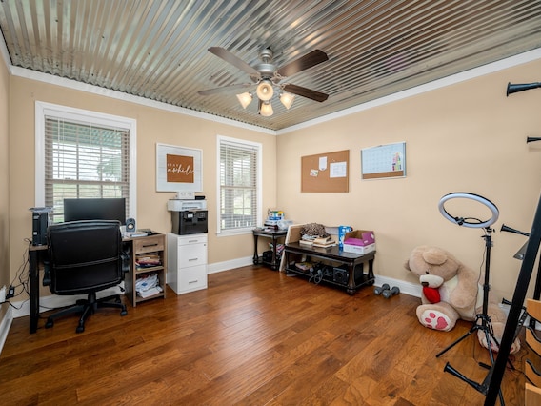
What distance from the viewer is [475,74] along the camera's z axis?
2.63 meters

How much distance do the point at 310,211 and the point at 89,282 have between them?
323 cm

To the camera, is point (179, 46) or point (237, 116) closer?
point (179, 46)

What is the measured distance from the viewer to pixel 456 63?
2568mm

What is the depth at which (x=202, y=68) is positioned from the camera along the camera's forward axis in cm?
279

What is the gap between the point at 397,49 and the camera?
2.37 metres

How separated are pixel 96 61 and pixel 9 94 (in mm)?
953

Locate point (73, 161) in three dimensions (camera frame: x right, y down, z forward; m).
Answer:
(-2.37, -0.50, 3.15)

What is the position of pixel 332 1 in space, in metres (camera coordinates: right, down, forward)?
(0.46, -1.46, 1.82)

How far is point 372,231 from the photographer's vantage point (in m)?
3.58

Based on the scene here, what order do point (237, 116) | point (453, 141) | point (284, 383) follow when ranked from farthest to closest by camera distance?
1. point (237, 116)
2. point (453, 141)
3. point (284, 383)

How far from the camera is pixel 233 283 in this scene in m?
3.73

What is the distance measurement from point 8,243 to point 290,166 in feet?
12.9

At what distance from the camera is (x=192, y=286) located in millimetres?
3454

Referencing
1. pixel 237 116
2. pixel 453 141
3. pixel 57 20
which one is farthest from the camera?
pixel 237 116

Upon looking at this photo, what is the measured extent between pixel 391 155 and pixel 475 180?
99cm

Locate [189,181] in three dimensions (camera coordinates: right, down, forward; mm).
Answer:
(-1270, -337, 4029)

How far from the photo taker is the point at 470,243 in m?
2.68

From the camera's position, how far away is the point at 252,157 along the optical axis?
193 inches

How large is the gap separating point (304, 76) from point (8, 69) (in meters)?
3.06

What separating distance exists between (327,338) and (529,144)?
2.65m

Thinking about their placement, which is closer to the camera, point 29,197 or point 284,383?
point 284,383
